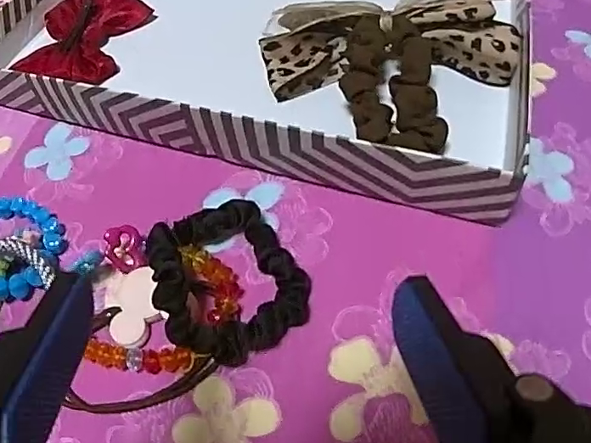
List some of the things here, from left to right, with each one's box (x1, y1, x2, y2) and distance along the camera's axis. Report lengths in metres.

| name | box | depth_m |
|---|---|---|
| orange beaded bracelet | [84, 247, 242, 374] | 0.200 |
| black scrunchie | [144, 199, 312, 367] | 0.178 |
| brown scrunchie | [338, 14, 448, 154] | 0.225 |

